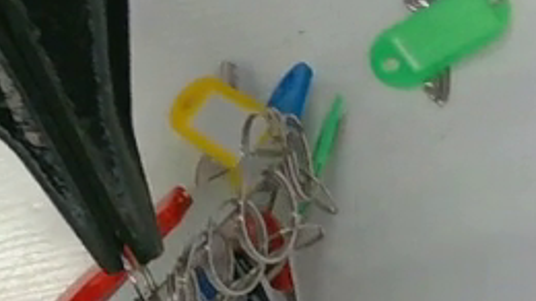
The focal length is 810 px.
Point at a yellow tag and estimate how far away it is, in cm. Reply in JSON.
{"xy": [209, 112], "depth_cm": 26.9}
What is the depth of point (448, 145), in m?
0.256
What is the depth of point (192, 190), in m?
0.262
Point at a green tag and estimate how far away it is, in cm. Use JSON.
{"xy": [456, 25], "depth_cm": 25.9}
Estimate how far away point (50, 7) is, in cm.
12.1
